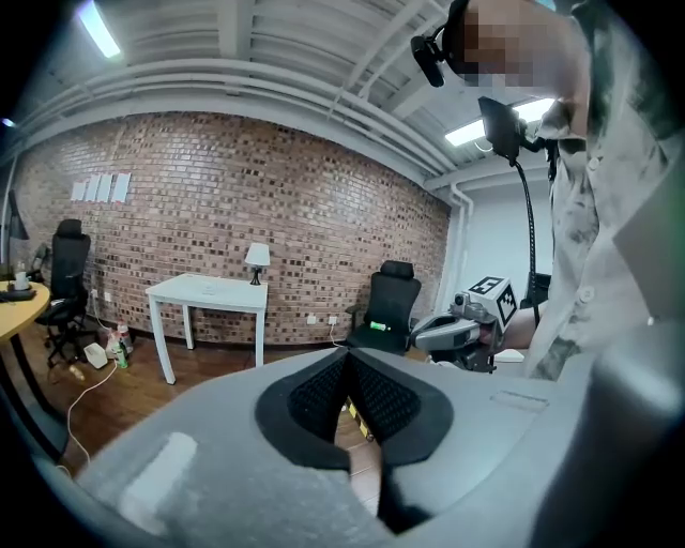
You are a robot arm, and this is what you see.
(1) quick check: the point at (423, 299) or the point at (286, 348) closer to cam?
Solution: the point at (286, 348)
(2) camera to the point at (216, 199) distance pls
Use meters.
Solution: Somewhere near 1.15 m.
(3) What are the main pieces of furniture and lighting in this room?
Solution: tables, office chairs, a table lamp, ceiling lights
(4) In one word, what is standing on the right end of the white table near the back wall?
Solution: lamp
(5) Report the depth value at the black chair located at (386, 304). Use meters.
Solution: That's 1.57 m.
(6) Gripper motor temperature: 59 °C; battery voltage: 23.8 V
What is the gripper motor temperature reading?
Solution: 59 °C
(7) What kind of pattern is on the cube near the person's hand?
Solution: black and white square marker
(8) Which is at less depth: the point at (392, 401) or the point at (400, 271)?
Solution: That's the point at (392, 401).
